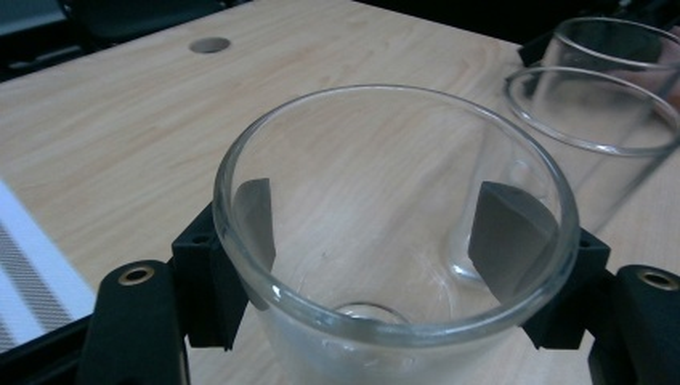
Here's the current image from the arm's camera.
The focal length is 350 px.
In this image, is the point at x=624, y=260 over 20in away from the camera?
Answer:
no
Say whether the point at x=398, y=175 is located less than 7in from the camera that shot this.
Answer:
yes
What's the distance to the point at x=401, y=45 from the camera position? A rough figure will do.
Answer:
about 17in
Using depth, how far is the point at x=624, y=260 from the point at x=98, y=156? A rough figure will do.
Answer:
about 15in
